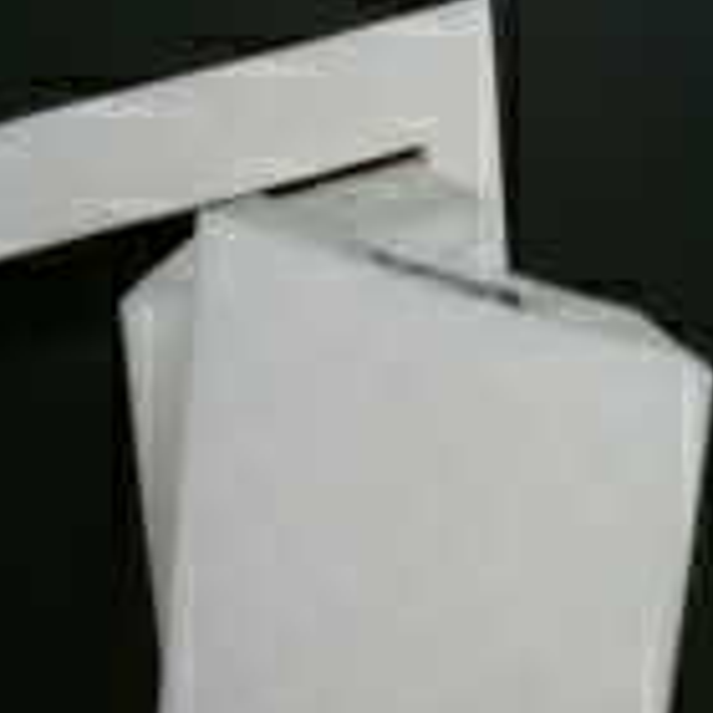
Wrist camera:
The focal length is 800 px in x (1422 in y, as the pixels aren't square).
Which one's nearer, the surface at x=511, y=511 or the surface at x=608, y=114?

surface at x=511, y=511

Could you estimate how far the surface at x=379, y=496 is from the camera, in centimetres?

9.2

quick q: the surface at x=654, y=58 under 10 cm from the cam? Write 1 for yes and 0 for no.

0

Can you estimate how far the surface at x=608, y=114 is from the surface at x=68, y=583, in centimetres?

19.4

Between the surface at x=201, y=369 and the surface at x=68, y=583, which is at greater depth?

surface at x=68, y=583

